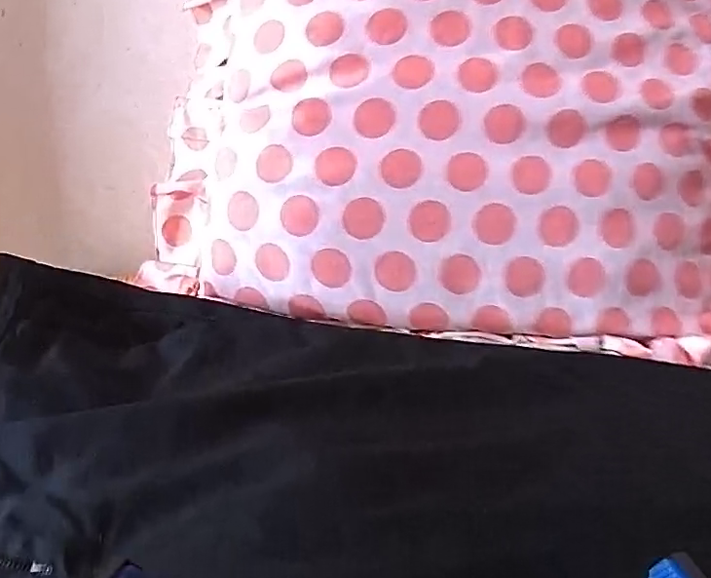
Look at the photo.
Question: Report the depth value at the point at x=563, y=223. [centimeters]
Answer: Measured from the camera, the point at x=563, y=223 is 39.2 centimeters away.

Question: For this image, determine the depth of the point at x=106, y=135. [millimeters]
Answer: The distance from the camera to the point at x=106, y=135 is 547 millimeters.

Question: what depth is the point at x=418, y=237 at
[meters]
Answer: The z-distance from the camera to the point at x=418, y=237 is 0.403 meters.

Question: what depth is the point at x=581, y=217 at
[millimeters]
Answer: From the viewpoint of this photo, the point at x=581, y=217 is 391 millimeters away.

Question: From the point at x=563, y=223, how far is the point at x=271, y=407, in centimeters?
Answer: The point at x=563, y=223 and the point at x=271, y=407 sit about 23.3 centimeters from each other.

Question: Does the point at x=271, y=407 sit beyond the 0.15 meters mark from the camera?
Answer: Yes

